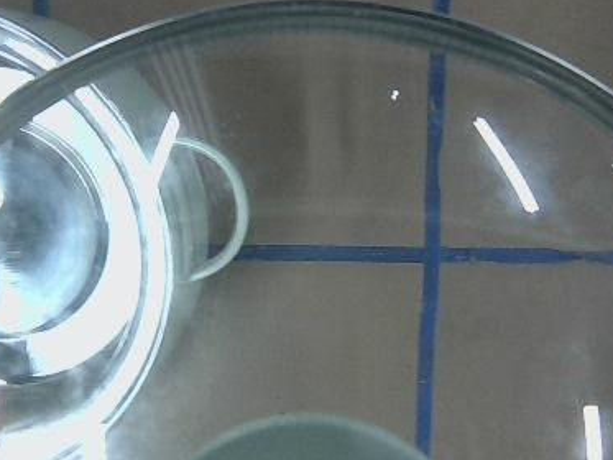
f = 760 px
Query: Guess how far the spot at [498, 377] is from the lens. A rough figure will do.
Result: Around 20 inches
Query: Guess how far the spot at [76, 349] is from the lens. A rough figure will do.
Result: Around 15 inches
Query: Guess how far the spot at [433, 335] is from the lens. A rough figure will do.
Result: Around 20 inches
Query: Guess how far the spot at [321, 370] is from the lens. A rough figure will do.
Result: Around 20 inches
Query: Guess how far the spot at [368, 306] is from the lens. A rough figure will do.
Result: Around 20 inches
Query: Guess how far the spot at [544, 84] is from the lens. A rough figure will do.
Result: Around 7 inches
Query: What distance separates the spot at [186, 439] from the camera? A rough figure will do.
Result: Around 20 inches
